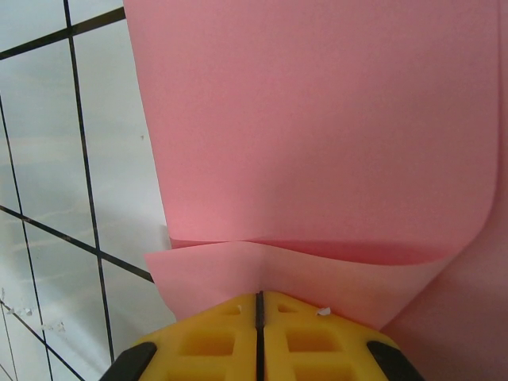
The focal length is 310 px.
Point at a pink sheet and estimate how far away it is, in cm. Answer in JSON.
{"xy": [325, 128], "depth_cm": 7.3}
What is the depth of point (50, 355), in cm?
23.3
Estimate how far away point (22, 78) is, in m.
0.167
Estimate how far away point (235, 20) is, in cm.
8.0
